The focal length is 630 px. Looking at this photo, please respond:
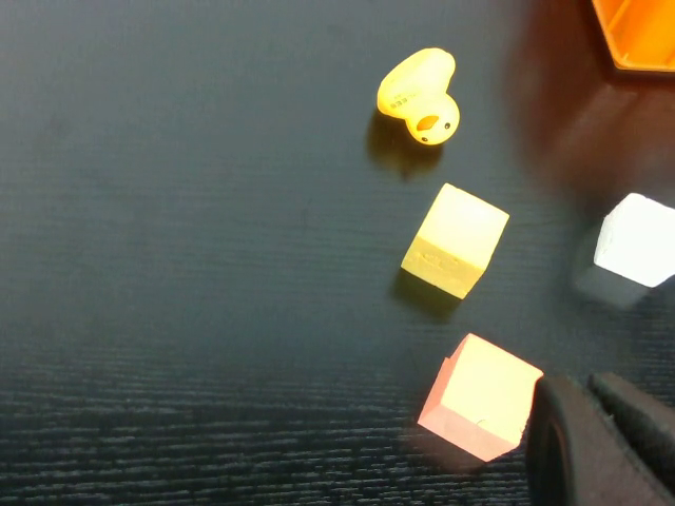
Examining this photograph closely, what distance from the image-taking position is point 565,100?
16.22 inches

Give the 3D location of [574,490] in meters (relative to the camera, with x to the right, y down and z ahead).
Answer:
(0.028, 0.027, 0.076)

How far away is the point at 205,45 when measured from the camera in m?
0.391

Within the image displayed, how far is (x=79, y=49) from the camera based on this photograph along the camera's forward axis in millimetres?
376

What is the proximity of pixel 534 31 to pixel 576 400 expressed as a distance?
398 millimetres

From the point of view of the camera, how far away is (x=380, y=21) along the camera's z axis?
0.422 m

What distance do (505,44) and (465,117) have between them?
0.075 metres

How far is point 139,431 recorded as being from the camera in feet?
0.920

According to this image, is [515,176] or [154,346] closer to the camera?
[154,346]

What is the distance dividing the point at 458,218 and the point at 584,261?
0.092 metres

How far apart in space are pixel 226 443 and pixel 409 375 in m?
0.092

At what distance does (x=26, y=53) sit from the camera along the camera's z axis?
0.370 metres

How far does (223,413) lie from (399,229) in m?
0.136

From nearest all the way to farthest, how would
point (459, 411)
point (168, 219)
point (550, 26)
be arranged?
point (459, 411), point (168, 219), point (550, 26)

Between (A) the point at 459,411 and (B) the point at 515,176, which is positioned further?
(B) the point at 515,176

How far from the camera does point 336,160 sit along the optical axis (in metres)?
0.364

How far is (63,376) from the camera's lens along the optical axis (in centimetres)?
28.7

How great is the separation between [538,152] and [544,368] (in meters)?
0.139

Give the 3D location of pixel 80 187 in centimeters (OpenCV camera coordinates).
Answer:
(-13.1, -3.9, 33.4)

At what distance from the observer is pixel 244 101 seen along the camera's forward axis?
375 mm

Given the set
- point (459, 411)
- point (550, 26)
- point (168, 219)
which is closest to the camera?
point (459, 411)

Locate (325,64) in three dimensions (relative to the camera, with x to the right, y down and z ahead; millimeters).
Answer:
(-5, -123, 397)

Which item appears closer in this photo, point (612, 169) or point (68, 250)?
point (68, 250)
